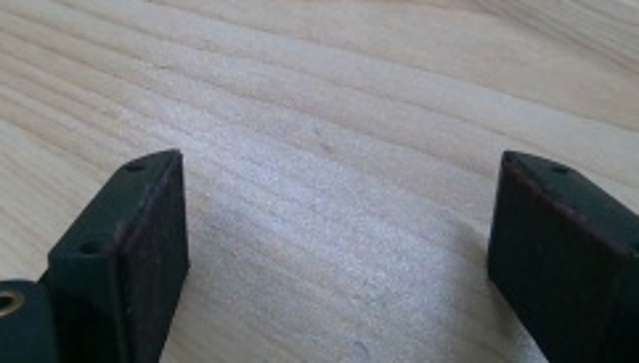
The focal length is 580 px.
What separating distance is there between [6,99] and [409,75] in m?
0.091

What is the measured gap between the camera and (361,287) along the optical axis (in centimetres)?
10.8

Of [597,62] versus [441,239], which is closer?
[441,239]

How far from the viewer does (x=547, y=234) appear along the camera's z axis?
0.082 metres

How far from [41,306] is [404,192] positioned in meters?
0.075

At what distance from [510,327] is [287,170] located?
5.2 centimetres

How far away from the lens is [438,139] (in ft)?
0.408

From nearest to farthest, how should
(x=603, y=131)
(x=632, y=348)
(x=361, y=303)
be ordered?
(x=632, y=348) < (x=361, y=303) < (x=603, y=131)

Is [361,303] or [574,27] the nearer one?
[361,303]

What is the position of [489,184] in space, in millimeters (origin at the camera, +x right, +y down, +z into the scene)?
(35, 0, 120)

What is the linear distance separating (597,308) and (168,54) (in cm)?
10.2

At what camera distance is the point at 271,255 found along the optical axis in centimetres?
11.0

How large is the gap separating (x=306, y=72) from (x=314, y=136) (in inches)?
0.68

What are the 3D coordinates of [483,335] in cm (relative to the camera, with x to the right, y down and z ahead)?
(2.9, 2.8, 10.5)

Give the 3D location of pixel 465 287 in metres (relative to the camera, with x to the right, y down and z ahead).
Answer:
(0.027, 0.020, 0.109)

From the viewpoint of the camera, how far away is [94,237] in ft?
0.220

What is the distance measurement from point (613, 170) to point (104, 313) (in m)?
0.105

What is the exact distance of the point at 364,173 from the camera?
120mm

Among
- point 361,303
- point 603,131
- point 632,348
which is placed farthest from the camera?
point 603,131

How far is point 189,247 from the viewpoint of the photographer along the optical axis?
4.35 inches

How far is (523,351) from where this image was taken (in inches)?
4.12

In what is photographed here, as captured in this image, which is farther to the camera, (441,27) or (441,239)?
(441,27)

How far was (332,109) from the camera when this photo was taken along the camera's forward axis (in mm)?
127
